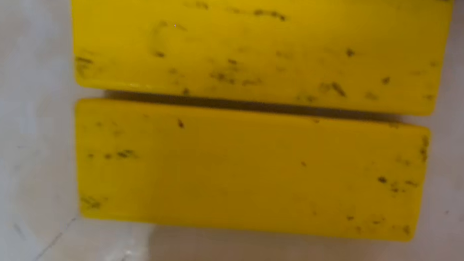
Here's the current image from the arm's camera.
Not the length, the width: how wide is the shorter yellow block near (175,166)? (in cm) 3.0 centimeters.
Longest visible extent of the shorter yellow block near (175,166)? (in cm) 9.1 centimeters.
